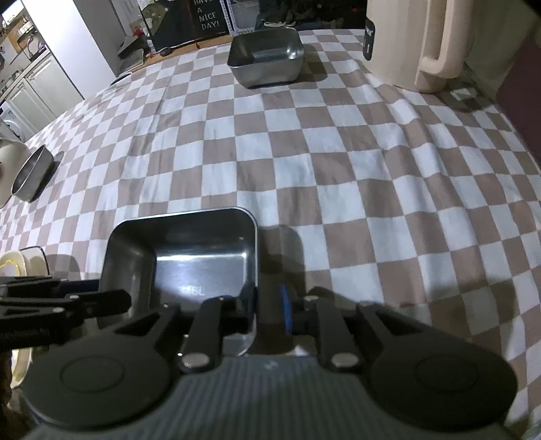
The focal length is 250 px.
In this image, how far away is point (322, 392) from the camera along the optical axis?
4.7 cm

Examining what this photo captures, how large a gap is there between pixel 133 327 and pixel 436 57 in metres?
0.383

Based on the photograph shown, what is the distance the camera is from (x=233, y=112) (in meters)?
0.298

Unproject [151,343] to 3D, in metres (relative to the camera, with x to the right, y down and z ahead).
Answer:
(-0.034, 0.032, 0.061)

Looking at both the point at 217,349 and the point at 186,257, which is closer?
the point at 217,349

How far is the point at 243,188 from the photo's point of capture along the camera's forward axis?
23.9 centimetres

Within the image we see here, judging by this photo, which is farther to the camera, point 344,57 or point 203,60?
point 203,60

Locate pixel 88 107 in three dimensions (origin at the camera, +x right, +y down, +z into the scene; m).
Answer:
(-0.416, -0.279, 0.411)

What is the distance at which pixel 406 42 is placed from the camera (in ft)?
0.722

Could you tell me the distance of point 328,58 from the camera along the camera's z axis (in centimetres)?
33.2

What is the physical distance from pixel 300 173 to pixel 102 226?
237 mm

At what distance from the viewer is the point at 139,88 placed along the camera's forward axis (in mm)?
387

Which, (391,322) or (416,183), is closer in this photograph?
(391,322)

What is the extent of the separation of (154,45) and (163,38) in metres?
0.108

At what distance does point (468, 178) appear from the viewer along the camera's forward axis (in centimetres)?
21.0

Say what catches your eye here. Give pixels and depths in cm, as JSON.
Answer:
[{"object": "cream kettle", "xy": [412, 40], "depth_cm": 21.2}]

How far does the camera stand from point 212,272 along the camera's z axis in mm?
192

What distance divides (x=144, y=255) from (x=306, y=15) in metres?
1.670
